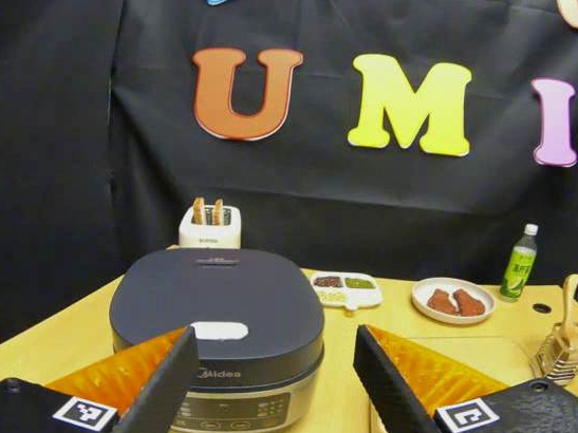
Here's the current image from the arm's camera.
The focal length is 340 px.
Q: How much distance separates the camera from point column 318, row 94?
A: About 32.9 inches.
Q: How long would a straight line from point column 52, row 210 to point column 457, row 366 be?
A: roughly 38.7 inches
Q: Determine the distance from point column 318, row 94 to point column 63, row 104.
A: My estimate is 27.9 inches.
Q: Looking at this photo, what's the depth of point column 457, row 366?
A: The camera is 4.0 inches from point column 457, row 366.
